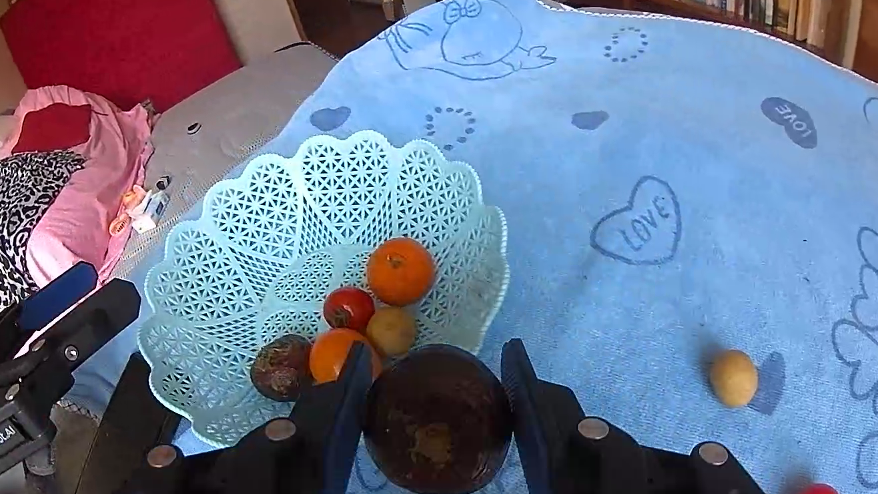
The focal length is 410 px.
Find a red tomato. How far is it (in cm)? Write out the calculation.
Location: (349, 307)
Endpoints: (324, 305), (374, 311)
Span in the image = √((374 − 324)² + (311 − 305)²) = 50 px
Real span ≈ 2.8 cm
Depth = focal length × real span / span in the image = 410 × 2.8 / 50 = 23.0 cm
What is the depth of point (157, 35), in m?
2.260
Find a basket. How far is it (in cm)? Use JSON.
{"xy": [241, 277], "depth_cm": 26.2}
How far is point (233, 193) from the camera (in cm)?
26.7
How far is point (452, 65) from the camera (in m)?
0.396
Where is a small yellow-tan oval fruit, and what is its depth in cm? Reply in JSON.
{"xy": [734, 376], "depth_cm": 14.6}
